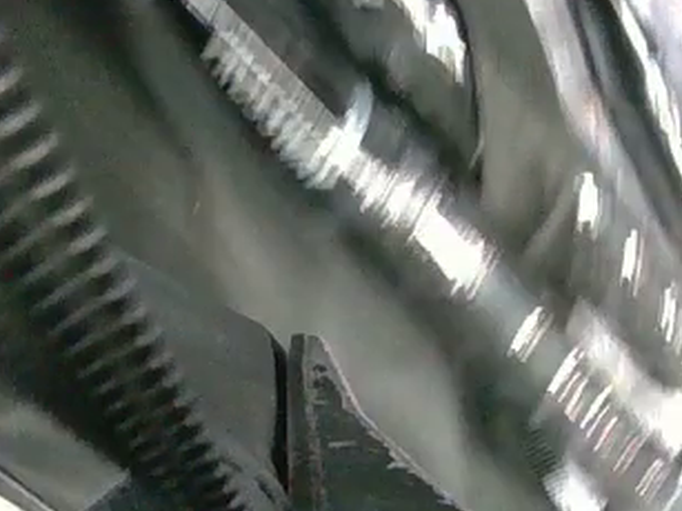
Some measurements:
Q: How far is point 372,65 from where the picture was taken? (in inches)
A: It's roughly 9.4in from the lens.
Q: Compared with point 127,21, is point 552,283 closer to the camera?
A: No.
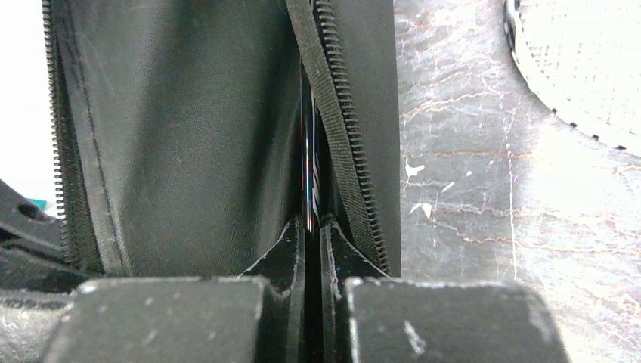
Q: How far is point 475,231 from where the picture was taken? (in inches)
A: It's roughly 6.9in from the lens.
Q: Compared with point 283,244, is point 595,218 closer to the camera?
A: No.
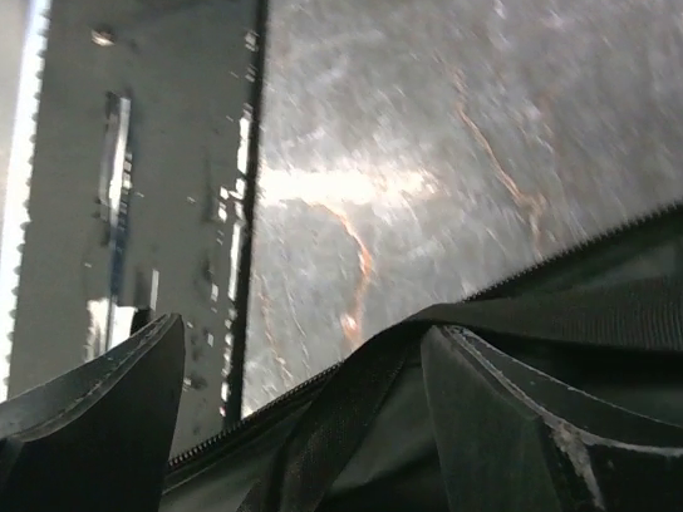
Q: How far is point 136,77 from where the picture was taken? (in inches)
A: It's roughly 9.8in from the lens.
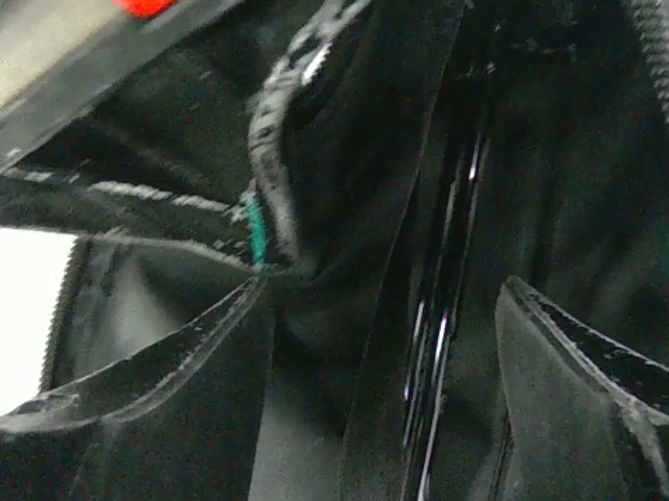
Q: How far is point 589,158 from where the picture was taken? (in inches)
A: It's roughly 9.5in from the lens.
